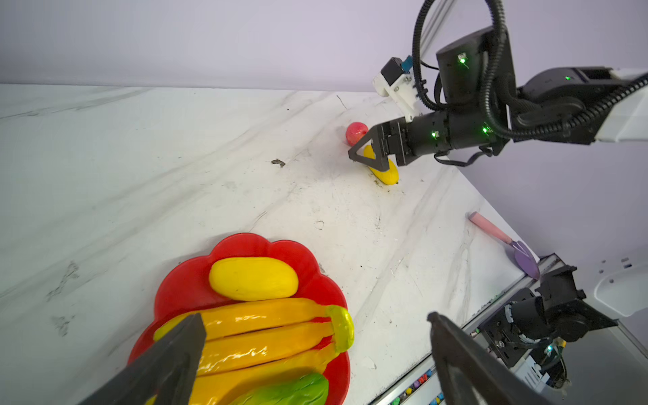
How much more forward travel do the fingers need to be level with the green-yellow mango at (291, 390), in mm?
69
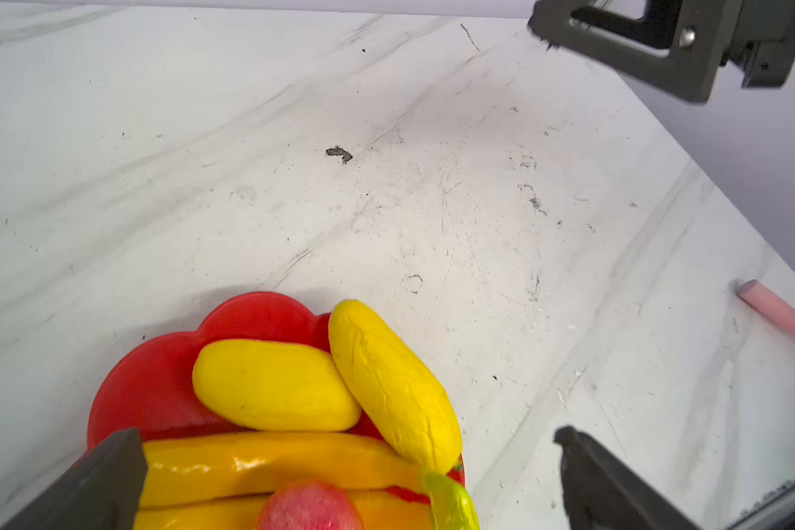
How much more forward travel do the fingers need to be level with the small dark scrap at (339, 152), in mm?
414
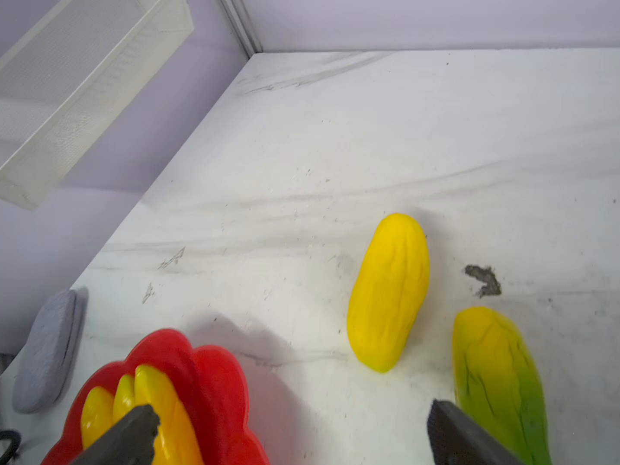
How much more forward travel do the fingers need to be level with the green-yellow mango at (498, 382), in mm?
61
